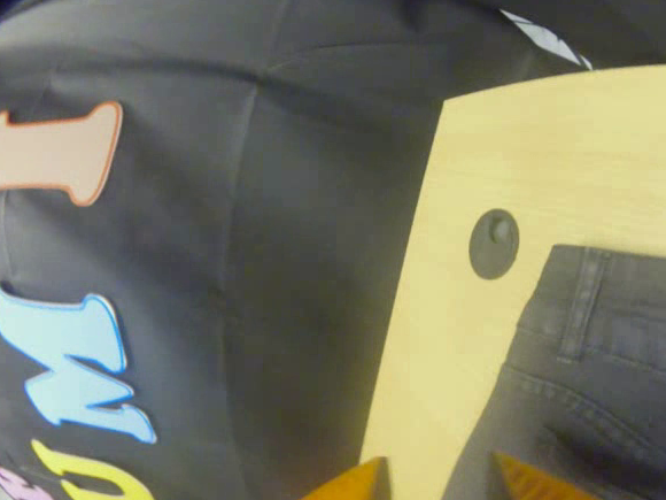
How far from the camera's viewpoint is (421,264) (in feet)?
1.27

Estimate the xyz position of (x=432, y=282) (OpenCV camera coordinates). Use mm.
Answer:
(100, 36, 358)

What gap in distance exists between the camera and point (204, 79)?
0.43 metres

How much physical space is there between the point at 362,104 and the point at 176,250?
332 mm

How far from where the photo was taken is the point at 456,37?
0.42 metres

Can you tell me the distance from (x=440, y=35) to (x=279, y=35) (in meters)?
0.21

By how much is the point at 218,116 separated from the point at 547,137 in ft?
1.31

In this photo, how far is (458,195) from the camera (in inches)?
13.15

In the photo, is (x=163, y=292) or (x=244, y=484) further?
(x=244, y=484)

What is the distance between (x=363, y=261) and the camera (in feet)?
1.76

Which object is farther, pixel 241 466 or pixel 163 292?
pixel 241 466

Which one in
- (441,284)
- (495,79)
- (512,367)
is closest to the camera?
(512,367)

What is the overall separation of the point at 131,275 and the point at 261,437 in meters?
0.39

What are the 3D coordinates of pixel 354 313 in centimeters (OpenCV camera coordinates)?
(3.1, 10.8, 54.7)

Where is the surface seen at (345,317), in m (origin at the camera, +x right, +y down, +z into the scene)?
(0.017, 0.115, 0.546)

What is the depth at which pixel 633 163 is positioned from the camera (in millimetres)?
148

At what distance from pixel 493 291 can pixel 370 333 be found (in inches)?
12.89

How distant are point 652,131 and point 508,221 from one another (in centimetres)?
13.7

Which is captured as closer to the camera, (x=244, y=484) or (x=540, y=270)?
(x=540, y=270)

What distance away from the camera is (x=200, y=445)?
568 millimetres

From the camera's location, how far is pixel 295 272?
0.52m

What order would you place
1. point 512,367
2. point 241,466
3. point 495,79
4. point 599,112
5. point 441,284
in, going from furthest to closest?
point 241,466 > point 495,79 > point 441,284 > point 512,367 > point 599,112

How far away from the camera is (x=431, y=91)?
46.4 centimetres
